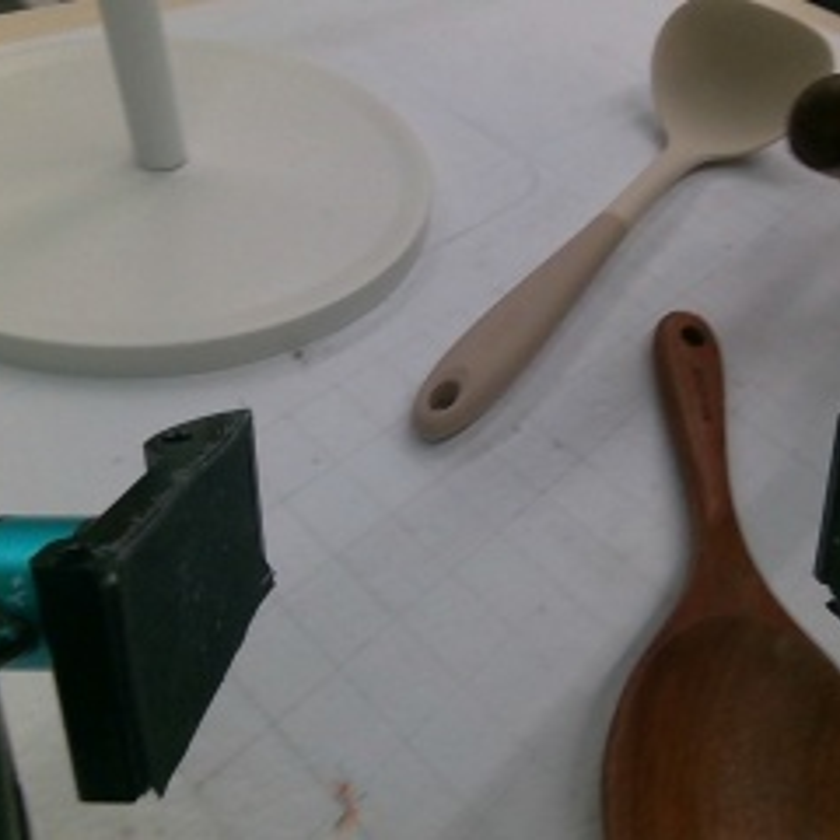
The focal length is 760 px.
Which lies at a shorter distance from the camera: the dark wooden spoon near <750, 754> or the tan handle near <495, 351>?

The dark wooden spoon

Teleop here, how wide is the tan handle near <495, 351> so I can set the jaws? Answer in centimetres.

2.0 centimeters

